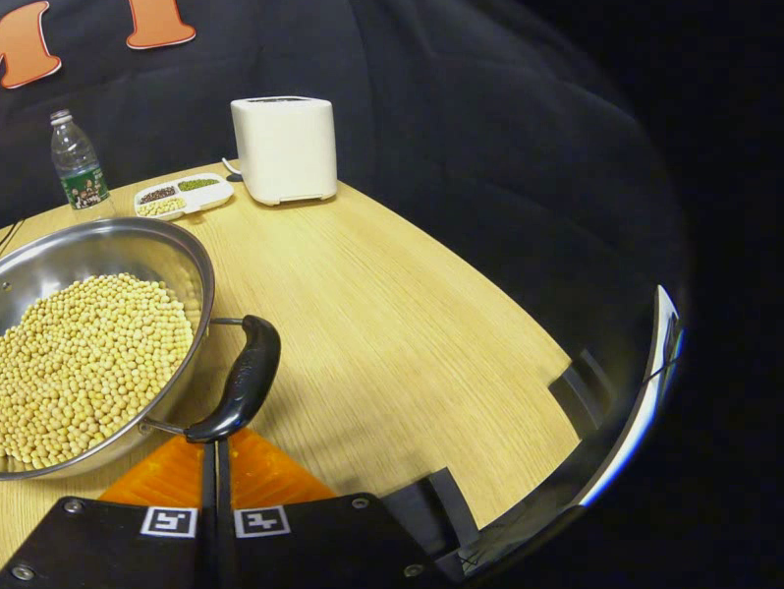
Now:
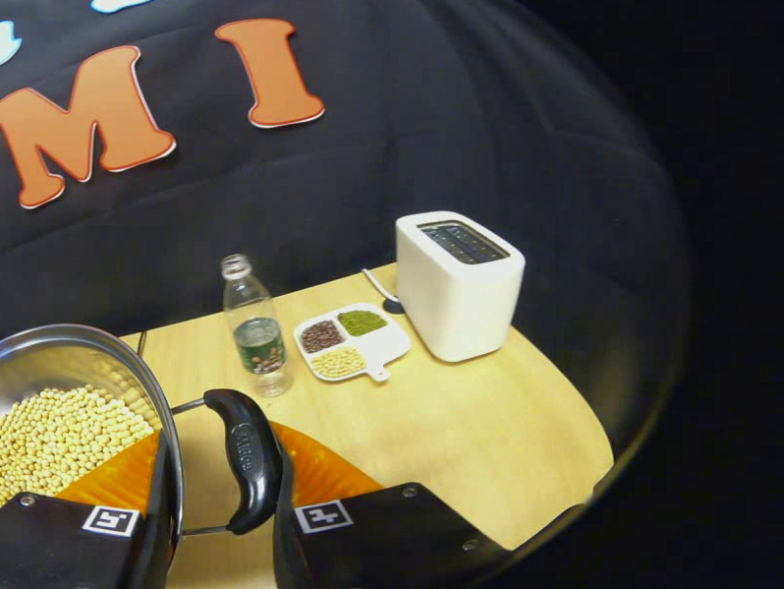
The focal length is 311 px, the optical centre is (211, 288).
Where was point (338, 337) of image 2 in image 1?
[171, 194]
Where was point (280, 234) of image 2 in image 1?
[145, 132]
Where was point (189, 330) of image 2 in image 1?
[58, 212]
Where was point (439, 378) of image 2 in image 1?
[264, 220]
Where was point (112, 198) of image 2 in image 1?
[7, 108]
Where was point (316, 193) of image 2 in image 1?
[180, 97]
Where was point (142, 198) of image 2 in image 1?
[29, 106]
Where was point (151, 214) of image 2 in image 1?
[35, 119]
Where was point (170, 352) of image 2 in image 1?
[39, 229]
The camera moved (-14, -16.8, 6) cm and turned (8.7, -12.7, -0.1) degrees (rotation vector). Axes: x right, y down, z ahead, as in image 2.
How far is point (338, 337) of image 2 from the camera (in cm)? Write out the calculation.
In image 1: (171, 194)
Lens distortion: too large to triangulate
Estimated depth ≈ 42.2 cm
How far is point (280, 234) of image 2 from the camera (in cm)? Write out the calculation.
In image 1: (145, 132)
Lens distortion: too large to triangulate
Estimated depth ≈ 59.5 cm
